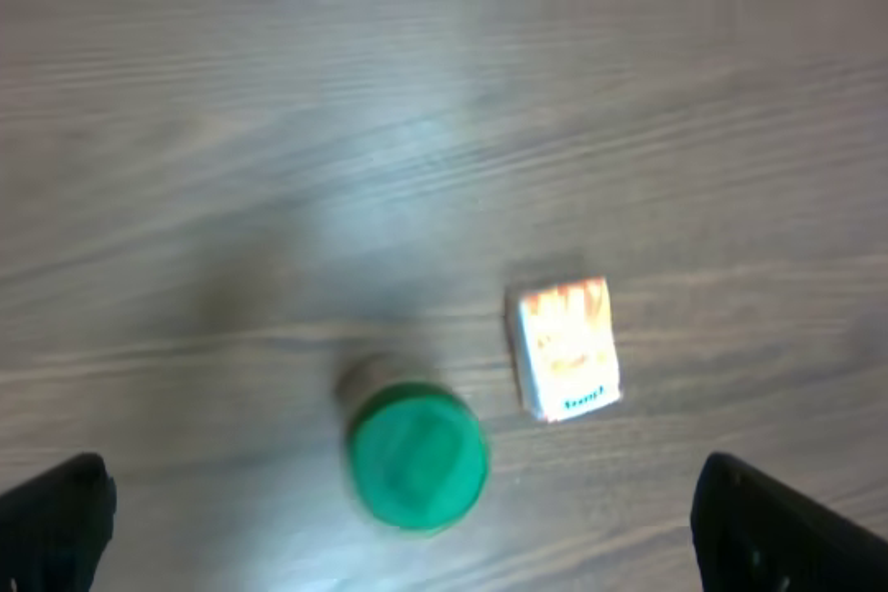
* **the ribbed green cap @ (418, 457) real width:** 6.2 centimeters.
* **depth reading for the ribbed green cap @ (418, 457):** 23.6 centimeters.
